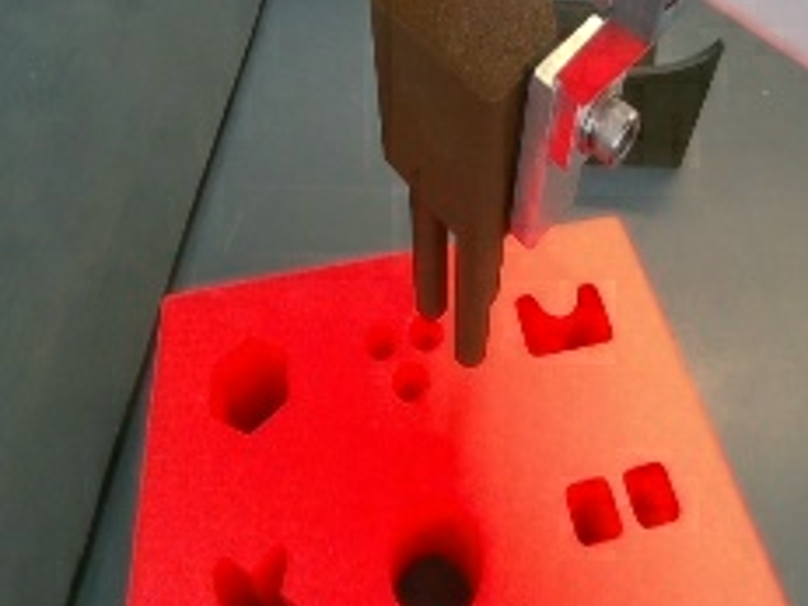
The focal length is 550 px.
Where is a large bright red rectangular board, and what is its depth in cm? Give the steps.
Pixel: (564, 516)
Edges: (148, 460), (722, 460)
Size in the image = 722 - 148 = 574 px
Real size: about 23.0 cm
Depth = focal length * real size / size in the image = 550 * 23.0 / 574 = 22.0 cm
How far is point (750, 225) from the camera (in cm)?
35.9
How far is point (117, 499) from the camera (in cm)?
25.6
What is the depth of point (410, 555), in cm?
22.9
